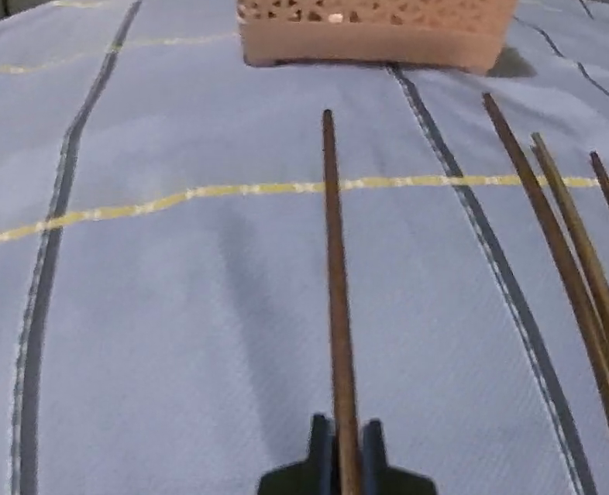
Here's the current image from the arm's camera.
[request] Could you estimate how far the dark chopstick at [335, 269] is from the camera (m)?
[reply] Approximately 0.156 meters
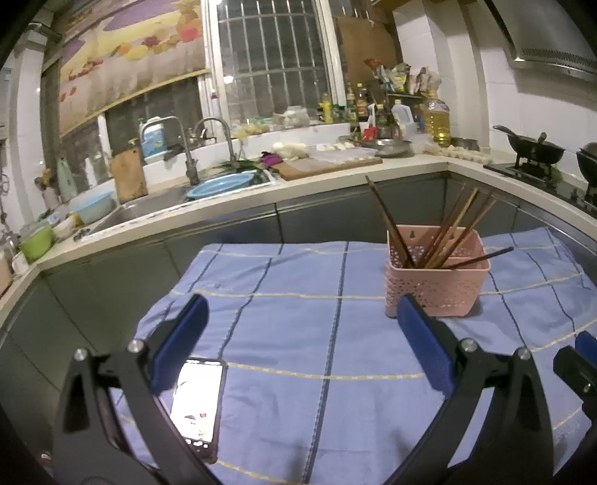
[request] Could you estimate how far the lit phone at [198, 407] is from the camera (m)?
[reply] Approximately 0.221 meters
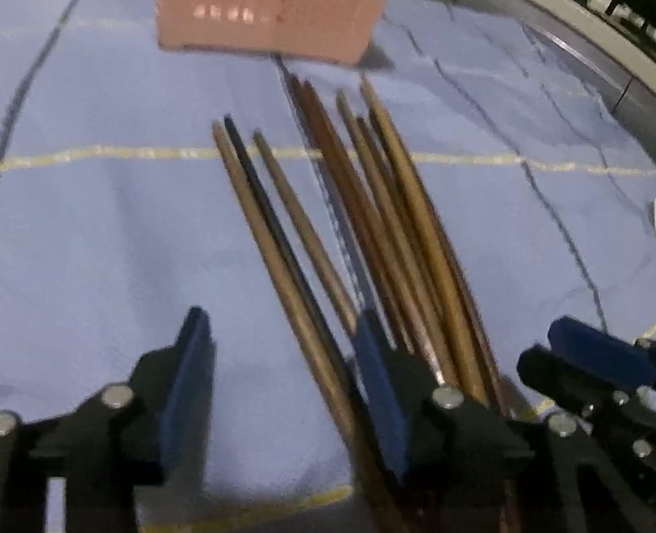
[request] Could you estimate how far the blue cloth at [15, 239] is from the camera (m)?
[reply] Approximately 0.121 meters
